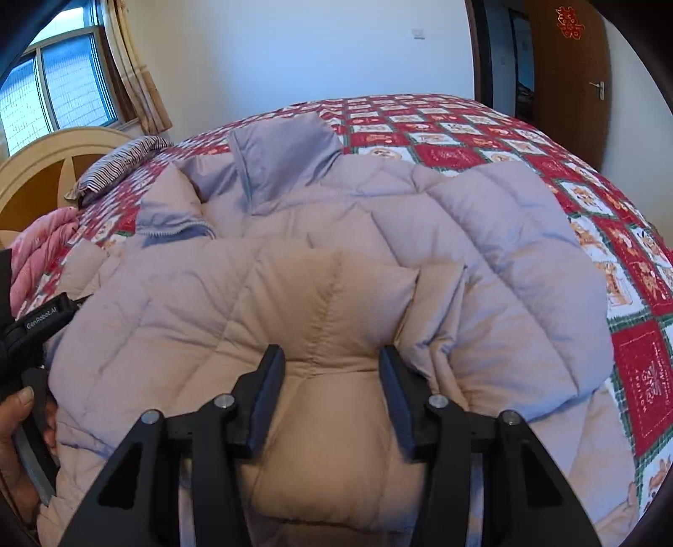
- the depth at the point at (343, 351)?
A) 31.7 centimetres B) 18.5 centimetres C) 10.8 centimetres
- C
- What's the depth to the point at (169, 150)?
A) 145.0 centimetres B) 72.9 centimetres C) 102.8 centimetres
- C
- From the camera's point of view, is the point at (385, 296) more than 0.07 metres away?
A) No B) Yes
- B
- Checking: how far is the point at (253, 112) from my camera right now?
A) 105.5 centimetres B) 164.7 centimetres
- B
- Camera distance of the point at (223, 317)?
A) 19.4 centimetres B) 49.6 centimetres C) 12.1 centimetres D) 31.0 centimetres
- C
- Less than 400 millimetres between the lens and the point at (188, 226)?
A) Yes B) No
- A
